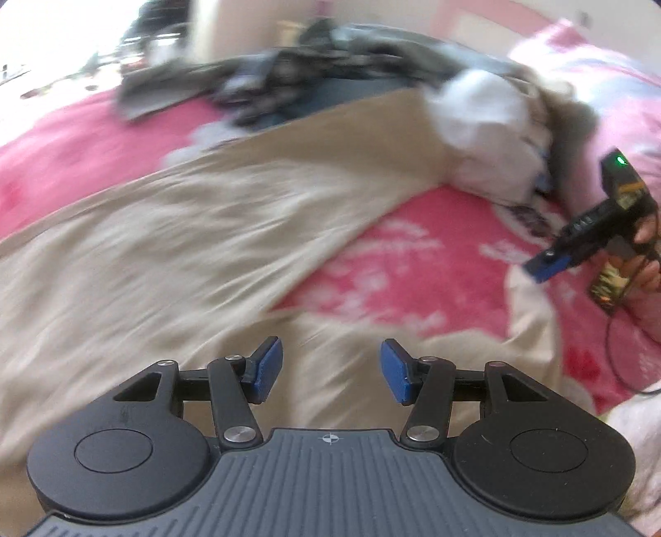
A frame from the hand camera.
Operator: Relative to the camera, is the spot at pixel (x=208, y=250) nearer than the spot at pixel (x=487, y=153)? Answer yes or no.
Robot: yes
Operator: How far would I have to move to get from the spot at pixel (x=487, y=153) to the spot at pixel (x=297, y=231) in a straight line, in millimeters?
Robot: ~301 mm
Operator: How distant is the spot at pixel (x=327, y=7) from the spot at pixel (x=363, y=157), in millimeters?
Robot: Around 1443 mm, point to point.
